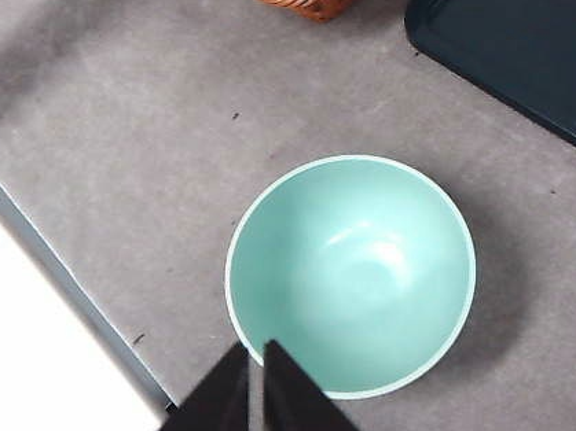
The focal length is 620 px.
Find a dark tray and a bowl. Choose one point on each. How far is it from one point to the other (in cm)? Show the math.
Dark tray: at (554, 8), depth ≈ 36.5 cm
Bowl: at (349, 257), depth ≈ 35.0 cm
Difference across the image ≈ 18.9 cm
Depth difference = 36.5 − 35.0 = 1.5 cm
Total distance = √(difference across the image² + depth difference²) = √(18.9² + 1.5²) = 19.0 cm
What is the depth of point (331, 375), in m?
0.308
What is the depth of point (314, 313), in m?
0.343
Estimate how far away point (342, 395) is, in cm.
28.8
